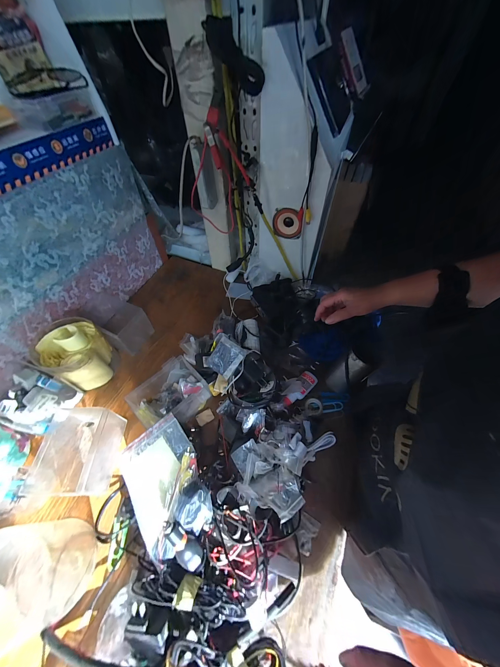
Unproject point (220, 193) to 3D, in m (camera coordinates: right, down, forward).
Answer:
(-0.072, -0.336, 0.553)

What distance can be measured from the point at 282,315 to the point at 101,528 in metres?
0.535

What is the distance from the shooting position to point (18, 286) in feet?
1.463

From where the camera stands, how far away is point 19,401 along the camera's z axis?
0.449 meters

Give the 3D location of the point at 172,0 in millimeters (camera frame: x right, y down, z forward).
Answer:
(-117, -501, 347)

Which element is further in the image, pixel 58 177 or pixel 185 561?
pixel 58 177

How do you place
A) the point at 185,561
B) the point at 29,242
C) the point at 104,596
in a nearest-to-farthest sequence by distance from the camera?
1. the point at 185,561
2. the point at 104,596
3. the point at 29,242

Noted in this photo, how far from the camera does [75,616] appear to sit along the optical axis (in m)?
0.347

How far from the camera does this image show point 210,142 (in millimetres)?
443

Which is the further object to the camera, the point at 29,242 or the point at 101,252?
the point at 101,252

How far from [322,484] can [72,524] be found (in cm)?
44.1

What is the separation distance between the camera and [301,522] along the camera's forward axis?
0.393 meters

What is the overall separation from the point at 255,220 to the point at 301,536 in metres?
0.697

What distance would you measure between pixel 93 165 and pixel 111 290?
0.931ft

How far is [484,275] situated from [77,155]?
30.39 inches

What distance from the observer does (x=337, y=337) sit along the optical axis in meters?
0.515

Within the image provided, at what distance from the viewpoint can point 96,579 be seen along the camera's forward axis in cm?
36.8

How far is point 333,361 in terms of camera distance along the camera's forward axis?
52.3 centimetres

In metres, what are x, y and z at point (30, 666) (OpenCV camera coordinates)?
(-0.312, 0.473, 0.327)

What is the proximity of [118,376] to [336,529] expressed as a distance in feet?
1.801

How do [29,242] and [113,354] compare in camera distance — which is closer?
[29,242]

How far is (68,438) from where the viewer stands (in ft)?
1.464

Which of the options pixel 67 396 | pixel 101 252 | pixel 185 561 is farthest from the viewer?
pixel 101 252
